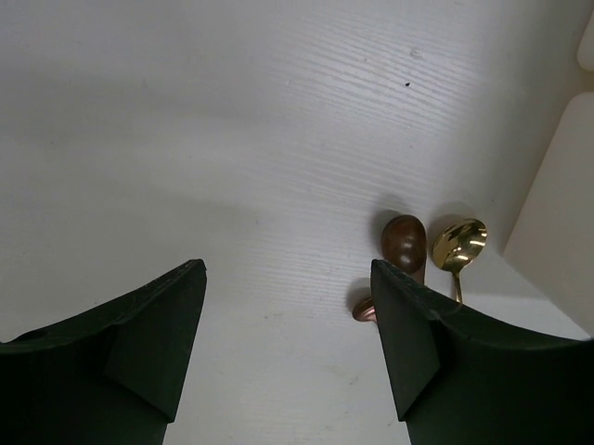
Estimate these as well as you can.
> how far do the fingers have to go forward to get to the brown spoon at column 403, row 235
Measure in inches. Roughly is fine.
2 in ahead.
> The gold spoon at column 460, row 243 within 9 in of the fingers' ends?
Yes.
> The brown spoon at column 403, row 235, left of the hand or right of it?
Confirmed: right.
